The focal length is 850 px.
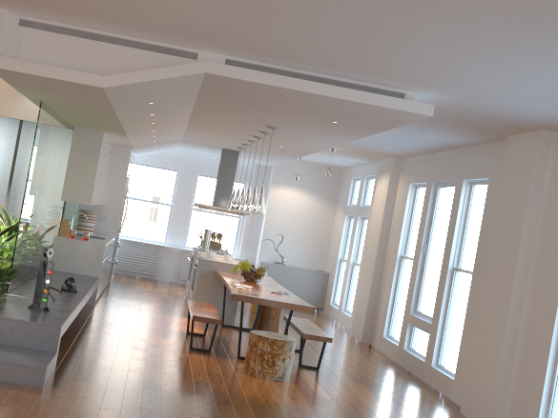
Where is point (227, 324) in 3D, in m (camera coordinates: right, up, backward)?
(-0.70, -1.57, -11.51)

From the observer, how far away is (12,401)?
5.64m

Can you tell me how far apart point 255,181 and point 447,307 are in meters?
7.37

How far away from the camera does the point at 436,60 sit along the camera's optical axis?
5482 millimetres

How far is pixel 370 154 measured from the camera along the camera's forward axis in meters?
12.4

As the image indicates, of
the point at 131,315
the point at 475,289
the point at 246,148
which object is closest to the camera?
the point at 475,289

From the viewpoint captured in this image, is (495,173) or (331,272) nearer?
(495,173)

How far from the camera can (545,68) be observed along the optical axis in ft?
17.0

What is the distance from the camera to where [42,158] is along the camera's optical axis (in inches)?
345

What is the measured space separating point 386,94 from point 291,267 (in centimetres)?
906

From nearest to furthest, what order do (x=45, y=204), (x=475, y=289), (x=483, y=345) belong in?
(x=483, y=345), (x=475, y=289), (x=45, y=204)

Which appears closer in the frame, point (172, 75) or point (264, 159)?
point (172, 75)

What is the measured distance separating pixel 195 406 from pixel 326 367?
324 centimetres

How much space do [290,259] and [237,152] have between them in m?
3.08

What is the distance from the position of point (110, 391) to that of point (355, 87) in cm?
305

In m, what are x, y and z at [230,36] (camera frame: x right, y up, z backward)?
(-0.34, 1.19, -5.81)

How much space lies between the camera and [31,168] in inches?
320

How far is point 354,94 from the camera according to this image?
655cm

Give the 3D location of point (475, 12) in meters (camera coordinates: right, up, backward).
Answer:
(0.98, 0.98, -4.26)

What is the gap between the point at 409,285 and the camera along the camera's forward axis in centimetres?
1085

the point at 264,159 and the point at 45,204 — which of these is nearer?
the point at 45,204

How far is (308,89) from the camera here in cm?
650

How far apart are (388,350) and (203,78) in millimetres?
5772
